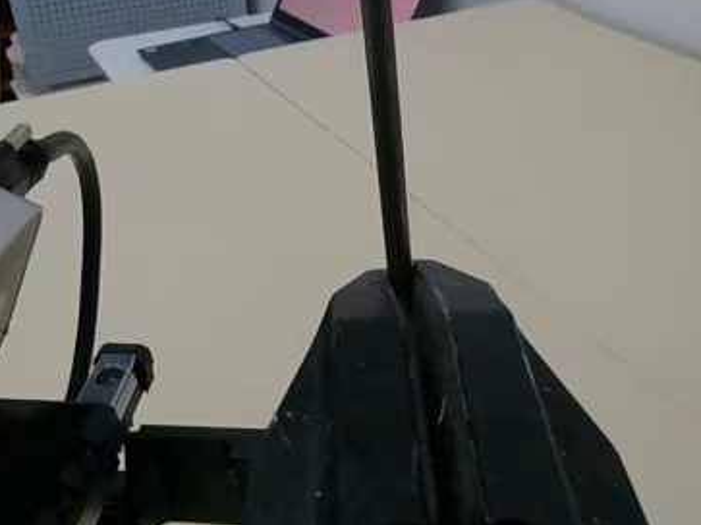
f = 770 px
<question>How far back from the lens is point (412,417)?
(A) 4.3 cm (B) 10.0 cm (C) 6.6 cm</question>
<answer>(C) 6.6 cm</answer>
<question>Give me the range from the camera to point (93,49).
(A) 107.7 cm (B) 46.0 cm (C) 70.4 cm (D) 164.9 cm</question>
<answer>(A) 107.7 cm</answer>
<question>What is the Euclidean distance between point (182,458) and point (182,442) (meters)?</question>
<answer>0.003 m</answer>
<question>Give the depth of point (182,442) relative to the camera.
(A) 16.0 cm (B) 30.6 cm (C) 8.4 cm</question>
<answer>(A) 16.0 cm</answer>
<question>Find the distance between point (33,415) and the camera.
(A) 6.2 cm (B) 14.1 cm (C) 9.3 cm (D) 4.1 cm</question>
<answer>(B) 14.1 cm</answer>
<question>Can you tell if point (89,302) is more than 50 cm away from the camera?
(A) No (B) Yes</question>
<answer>(A) No</answer>
